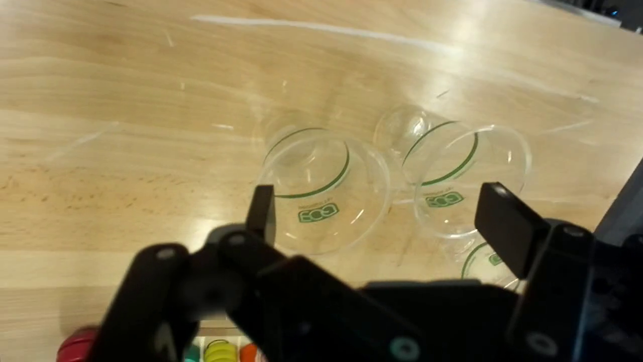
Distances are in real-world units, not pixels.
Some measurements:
How far off is pixel (82, 255) from pixel (320, 91)?
9.9 in
Distance between pixel (458, 41) and pixel (452, 171) please
4.8 in
Range to pixel (112, 34)?
10.0 in
Which is the more distant of pixel (94, 318) and pixel (320, 91)?
pixel (94, 318)
Quick check: how far is pixel (94, 318) from pixel (112, 34)?
10.4 in
From the camera's point of view, is pixel (458, 41) or pixel (452, 171) farther away?
pixel (452, 171)
Guess how far pixel (299, 117) is from the lens.
12.1 in
